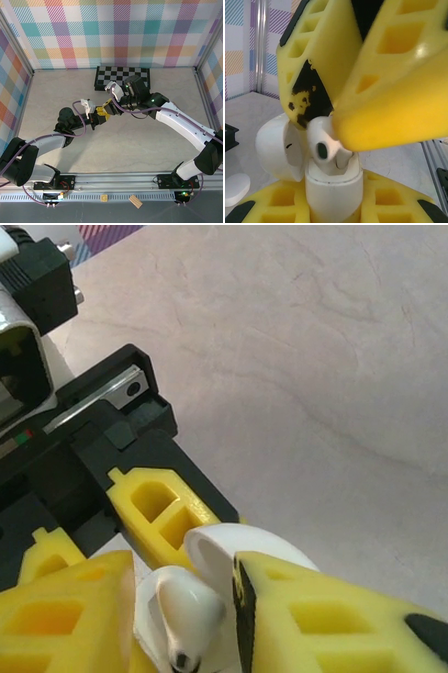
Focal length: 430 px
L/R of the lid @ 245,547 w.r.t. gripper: right
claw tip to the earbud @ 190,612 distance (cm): 0.8
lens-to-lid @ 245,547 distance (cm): 9.5
